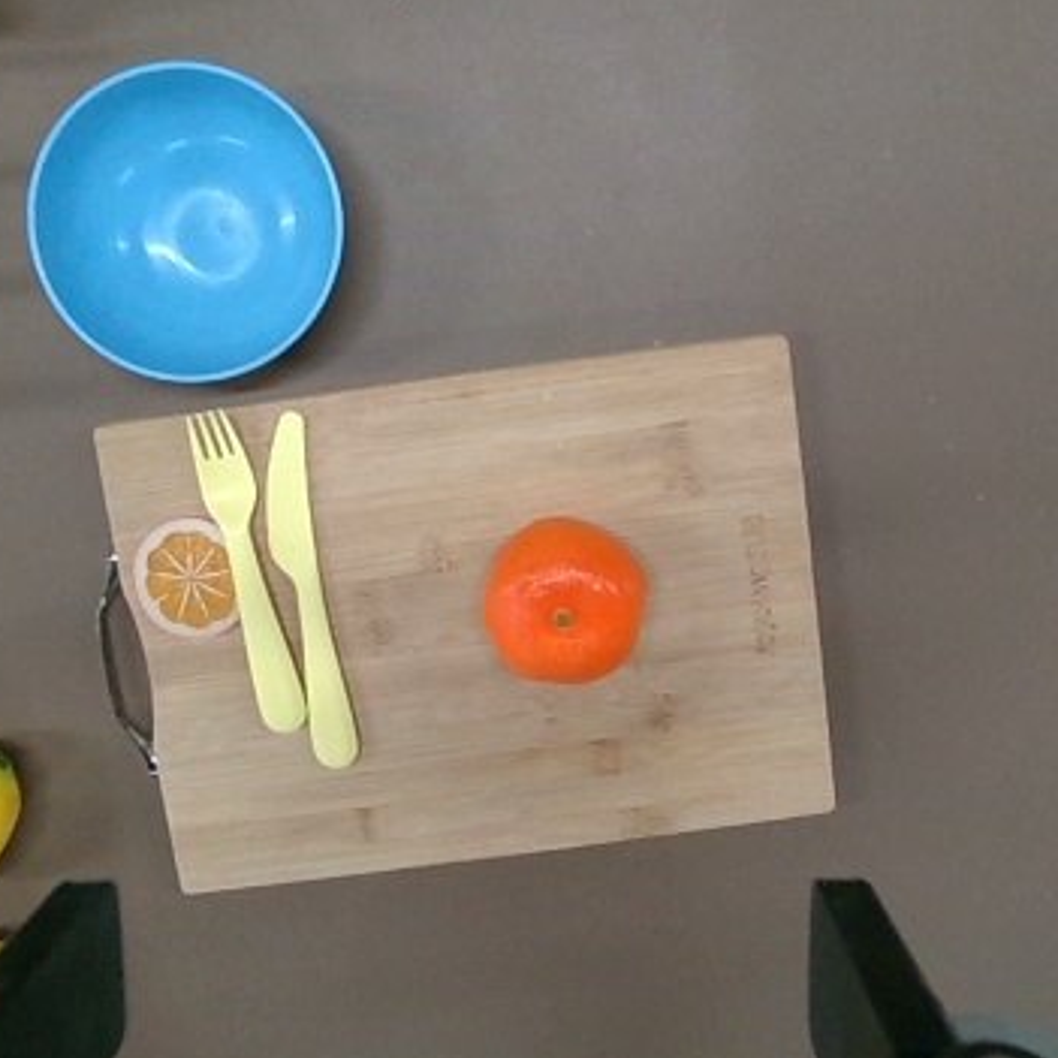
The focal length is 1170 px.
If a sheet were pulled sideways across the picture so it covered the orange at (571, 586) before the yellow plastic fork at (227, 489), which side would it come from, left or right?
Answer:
right
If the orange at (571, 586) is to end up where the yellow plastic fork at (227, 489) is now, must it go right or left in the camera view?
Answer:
left
